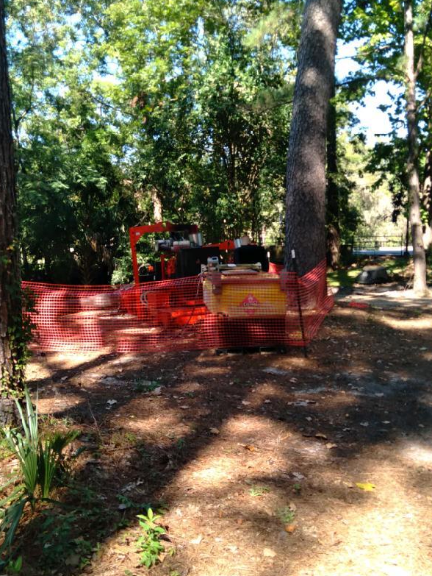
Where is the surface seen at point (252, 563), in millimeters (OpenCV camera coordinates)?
(205, 1557, 2925)

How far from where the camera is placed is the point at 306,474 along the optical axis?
403 centimetres

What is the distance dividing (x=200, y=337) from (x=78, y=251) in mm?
10439

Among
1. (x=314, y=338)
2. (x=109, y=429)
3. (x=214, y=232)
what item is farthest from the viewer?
(x=214, y=232)

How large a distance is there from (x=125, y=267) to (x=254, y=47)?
7.94 metres

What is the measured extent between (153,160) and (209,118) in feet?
7.61

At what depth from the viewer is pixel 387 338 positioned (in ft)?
28.4

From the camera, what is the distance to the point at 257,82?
16.9 metres

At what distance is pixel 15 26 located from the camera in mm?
28908

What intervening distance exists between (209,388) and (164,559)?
326cm

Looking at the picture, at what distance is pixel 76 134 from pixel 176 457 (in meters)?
22.0

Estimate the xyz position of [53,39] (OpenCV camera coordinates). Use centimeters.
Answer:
(-1013, -1544, 3265)

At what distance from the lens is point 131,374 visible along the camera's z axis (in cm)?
679

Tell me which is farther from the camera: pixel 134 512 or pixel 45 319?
pixel 45 319

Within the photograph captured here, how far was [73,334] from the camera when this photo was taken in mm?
9061

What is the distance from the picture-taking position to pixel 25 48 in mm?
21198

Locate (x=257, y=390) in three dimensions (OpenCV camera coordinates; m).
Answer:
(0.49, 1.21, 6.13)

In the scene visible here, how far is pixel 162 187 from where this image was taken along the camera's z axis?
17934mm

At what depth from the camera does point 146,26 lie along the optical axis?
78.1 feet

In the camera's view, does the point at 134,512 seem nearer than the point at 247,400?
Yes

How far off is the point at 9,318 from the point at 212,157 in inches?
591

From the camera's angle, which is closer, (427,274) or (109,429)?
(109,429)

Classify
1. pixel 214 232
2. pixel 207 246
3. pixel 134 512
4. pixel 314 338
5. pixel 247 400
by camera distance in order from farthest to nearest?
pixel 214 232
pixel 207 246
pixel 314 338
pixel 247 400
pixel 134 512
